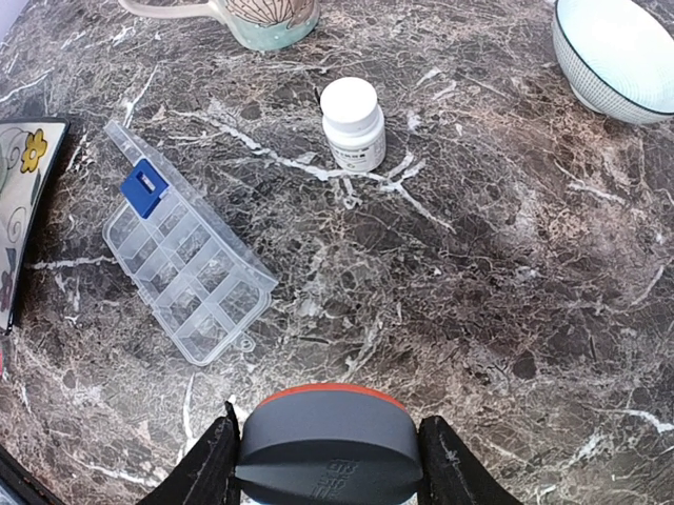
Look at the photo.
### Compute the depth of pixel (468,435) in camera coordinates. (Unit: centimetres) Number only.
18.2

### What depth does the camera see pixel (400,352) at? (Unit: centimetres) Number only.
19.8

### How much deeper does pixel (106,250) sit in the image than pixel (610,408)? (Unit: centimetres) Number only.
7.8

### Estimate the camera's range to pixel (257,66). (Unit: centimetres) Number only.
25.2

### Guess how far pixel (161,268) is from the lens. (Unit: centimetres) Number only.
23.0

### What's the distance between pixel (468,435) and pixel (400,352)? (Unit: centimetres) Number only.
6.6

